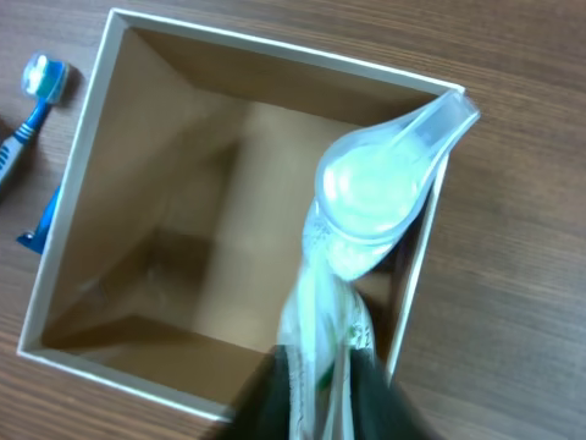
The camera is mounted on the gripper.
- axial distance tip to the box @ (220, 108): 23.5 cm.
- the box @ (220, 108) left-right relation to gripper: Left.
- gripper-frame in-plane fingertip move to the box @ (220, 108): 8.5 cm to the left; 2.3 cm up.
